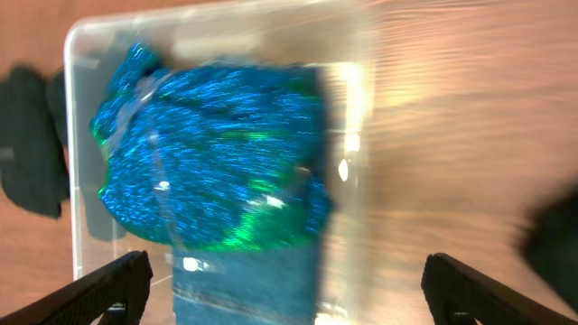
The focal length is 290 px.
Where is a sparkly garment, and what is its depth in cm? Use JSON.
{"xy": [209, 130], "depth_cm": 21.5}
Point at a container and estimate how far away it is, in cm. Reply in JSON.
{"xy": [313, 32], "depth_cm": 30.5}
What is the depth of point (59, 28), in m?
0.454
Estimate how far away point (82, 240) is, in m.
0.288
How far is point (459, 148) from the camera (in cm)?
29.1
